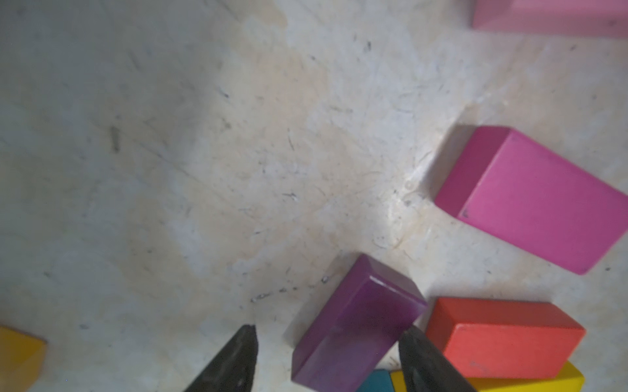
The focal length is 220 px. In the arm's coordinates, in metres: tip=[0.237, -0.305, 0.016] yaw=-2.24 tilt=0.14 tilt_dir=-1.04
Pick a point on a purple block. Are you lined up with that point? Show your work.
Purple block: pixel (357, 326)
Spot straight below the gripper: (320, 329)
Gap right in the image ≈ 0.013 m
Gap up in the image ≈ 0.013 m
Image right, in the arm's axes = (cos(yaw), sin(yaw)) = (cos(-2.24), sin(-2.24)) = (-0.620, -0.784)
Image up, in the arm's axes = (-sin(yaw), cos(yaw)) = (0.784, -0.620)
Move = gap right × image right + gap up × image up = 0.013 × (-0.620, -0.784) + 0.013 × (0.784, -0.620) = (0.002, -0.018) m
Target = tip + move = (0.237, -0.305) + (0.002, -0.018) = (0.239, -0.323) m
Distance to move = √(0.002² + (-0.018)²) = 0.018 m
Lined up (within 0.02 m)? 0.018 < 0.02, so yes
